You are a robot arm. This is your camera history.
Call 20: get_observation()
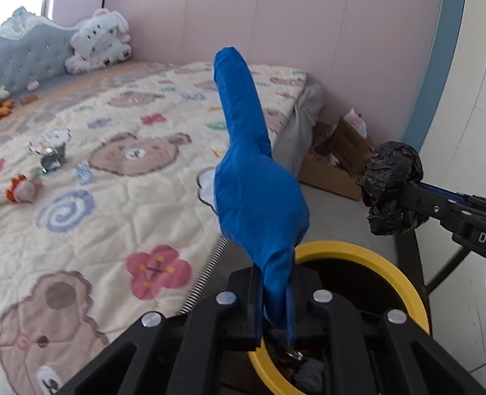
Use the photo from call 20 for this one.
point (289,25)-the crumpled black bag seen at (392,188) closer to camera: crumpled black bag seen at (392,188)
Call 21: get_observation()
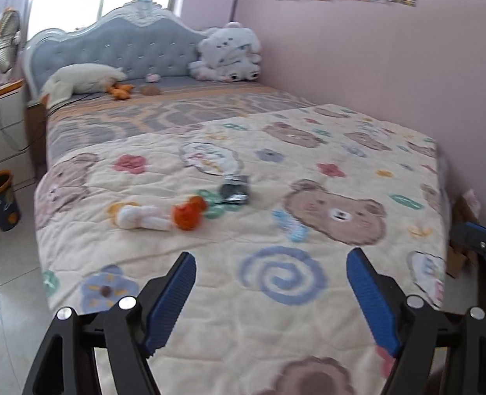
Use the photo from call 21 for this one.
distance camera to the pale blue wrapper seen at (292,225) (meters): 0.416
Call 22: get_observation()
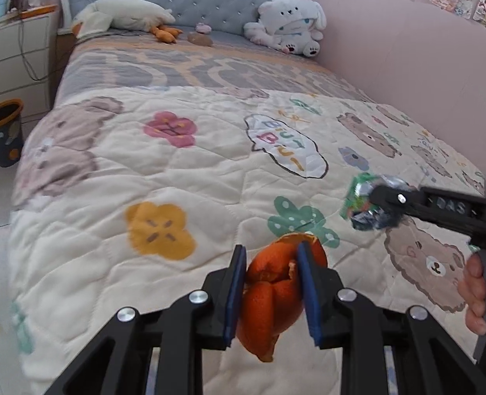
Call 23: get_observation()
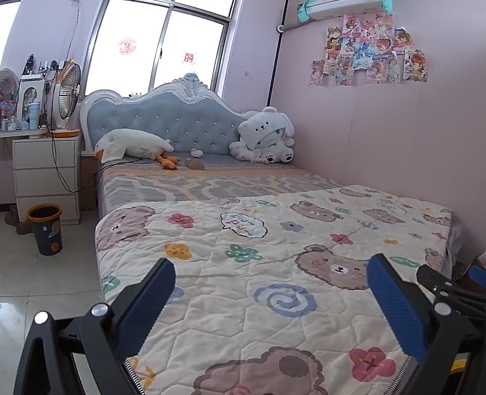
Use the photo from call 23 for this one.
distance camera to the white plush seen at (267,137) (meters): 2.376
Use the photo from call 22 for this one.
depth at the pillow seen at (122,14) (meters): 0.949
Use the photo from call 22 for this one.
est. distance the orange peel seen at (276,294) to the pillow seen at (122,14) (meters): 1.555
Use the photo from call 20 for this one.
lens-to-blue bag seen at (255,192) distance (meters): 0.096
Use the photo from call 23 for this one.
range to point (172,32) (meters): 2.030
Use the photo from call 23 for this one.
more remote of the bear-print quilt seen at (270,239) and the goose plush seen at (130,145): goose plush
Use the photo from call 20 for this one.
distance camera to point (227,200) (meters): 0.099
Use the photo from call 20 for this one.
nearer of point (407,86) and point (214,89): point (214,89)
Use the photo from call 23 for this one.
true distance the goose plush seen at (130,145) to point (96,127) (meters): 0.433
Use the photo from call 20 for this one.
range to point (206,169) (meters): 0.455
